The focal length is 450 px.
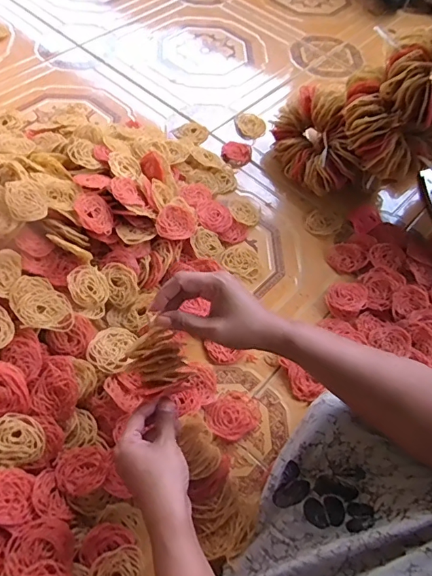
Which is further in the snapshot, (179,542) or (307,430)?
(307,430)

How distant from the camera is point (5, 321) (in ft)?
1.814

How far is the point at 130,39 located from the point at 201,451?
947mm

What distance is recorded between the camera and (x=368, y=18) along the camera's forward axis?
113.6cm

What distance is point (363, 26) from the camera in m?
1.104

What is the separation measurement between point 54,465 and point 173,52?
0.894 meters

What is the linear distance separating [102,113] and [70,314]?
0.495 metres

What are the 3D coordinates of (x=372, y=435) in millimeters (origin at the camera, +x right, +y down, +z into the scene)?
(160, 151, 462)

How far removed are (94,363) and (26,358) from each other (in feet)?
0.262

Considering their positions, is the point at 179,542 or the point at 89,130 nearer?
the point at 179,542

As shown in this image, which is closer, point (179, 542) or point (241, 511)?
point (179, 542)

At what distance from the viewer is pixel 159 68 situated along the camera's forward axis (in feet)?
3.258

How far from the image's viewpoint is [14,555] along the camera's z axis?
1.486 ft

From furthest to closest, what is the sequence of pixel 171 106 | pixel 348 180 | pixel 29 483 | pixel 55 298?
1. pixel 171 106
2. pixel 348 180
3. pixel 55 298
4. pixel 29 483

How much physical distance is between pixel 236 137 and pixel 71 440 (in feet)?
2.037

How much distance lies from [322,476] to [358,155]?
1.604 ft

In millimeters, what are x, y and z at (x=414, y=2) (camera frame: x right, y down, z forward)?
(545, -786, 1245)

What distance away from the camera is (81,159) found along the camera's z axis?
0.691m

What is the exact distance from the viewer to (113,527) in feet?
1.639

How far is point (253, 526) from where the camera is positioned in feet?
1.587

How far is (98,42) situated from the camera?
103.8 cm

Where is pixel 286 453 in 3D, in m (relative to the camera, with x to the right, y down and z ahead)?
(0.083, 0.195, 0.534)

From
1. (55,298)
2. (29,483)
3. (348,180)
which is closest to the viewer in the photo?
(29,483)
